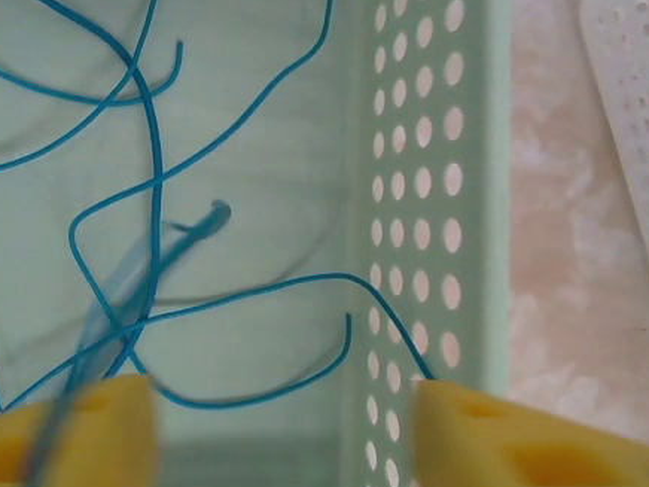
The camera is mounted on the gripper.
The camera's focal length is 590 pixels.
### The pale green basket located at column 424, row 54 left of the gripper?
no

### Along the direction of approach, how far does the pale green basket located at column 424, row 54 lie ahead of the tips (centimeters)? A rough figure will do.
10 cm

